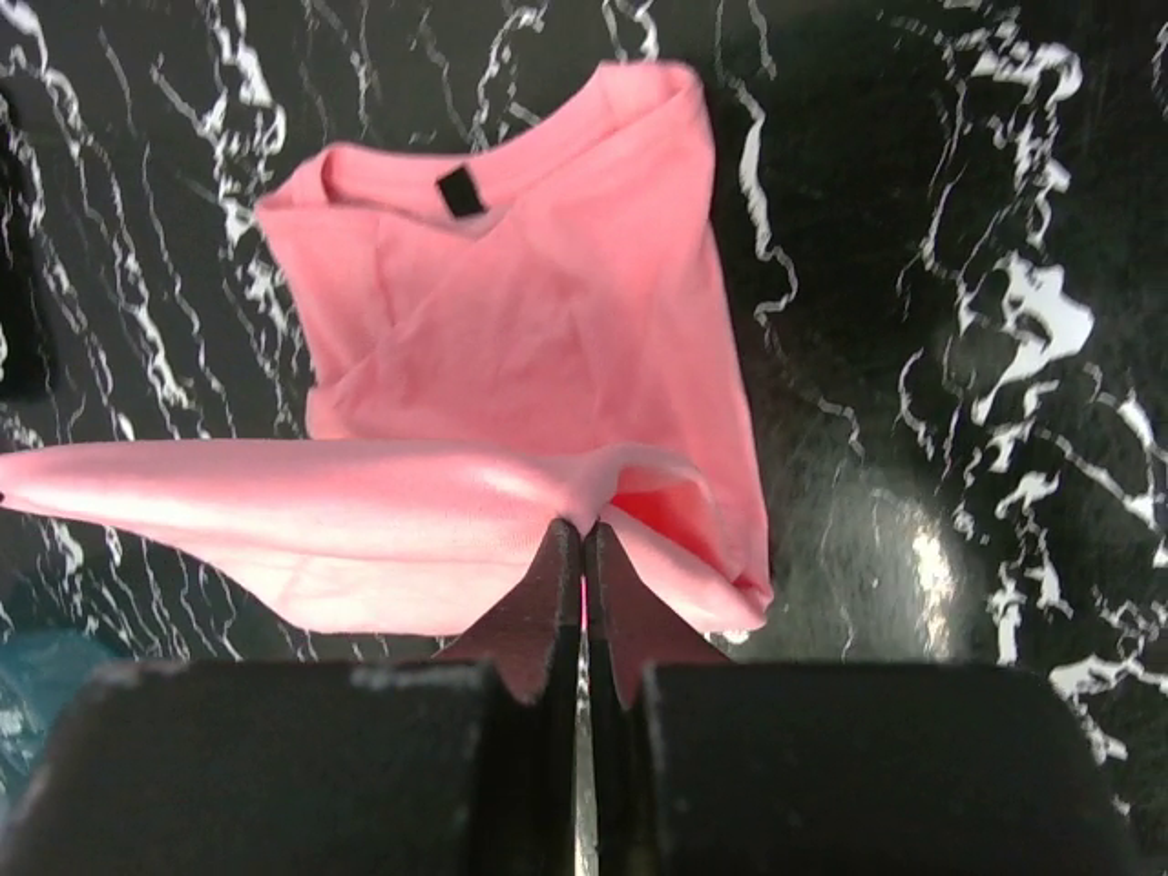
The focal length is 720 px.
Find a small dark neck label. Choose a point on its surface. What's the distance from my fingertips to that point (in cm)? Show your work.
Where the fingertips would meet: pixel (582, 539), depth ≈ 14.9 cm
Small dark neck label: pixel (457, 187), depth ≈ 31.1 cm
Forward = object depth − fingertip depth = 31.1 − 14.9 = 16.2 cm
Right of the fingertips ≈ -5.7 cm
Down from the fingertips ≈ -13.2 cm
Total distance = √(forward² + right² + down²) = √(16.2² + (-5.7)² + (-13.2)²) = 21.7 cm
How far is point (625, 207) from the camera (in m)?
0.280
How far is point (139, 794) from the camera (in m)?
0.030
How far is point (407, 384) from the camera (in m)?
0.342
